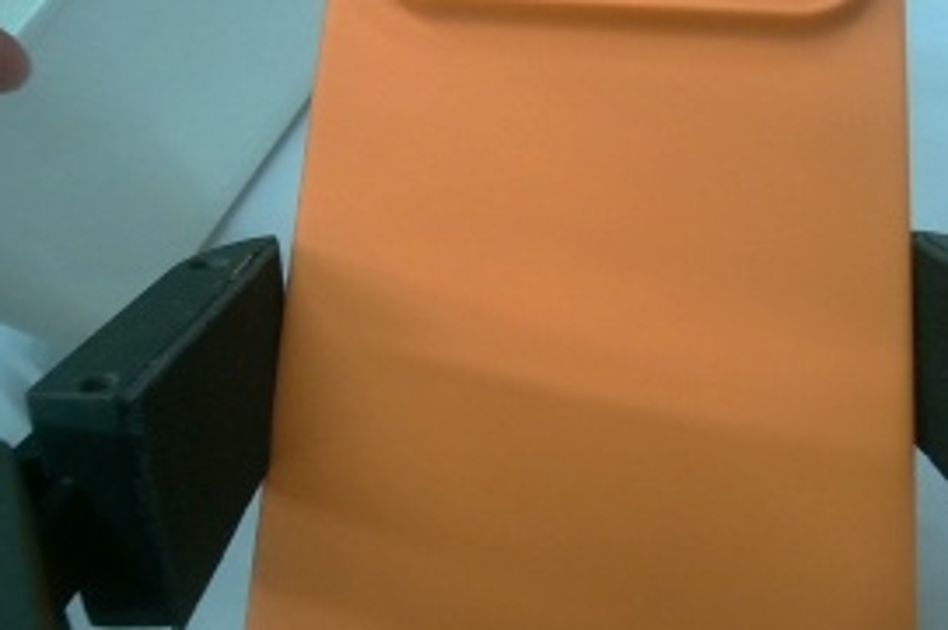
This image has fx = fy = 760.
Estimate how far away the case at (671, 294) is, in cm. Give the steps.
Physical size ≈ 6.8 cm
Edges: (292, 294), (911, 294)
Size in pixels = 911 - 292 = 619 px
Distance = focal length × physical size / size in pixels = 760 × 6.8 / 619 = 8.3 cm
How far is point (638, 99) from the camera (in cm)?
8.5
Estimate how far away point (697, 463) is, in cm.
8.0
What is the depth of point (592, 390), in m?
0.082
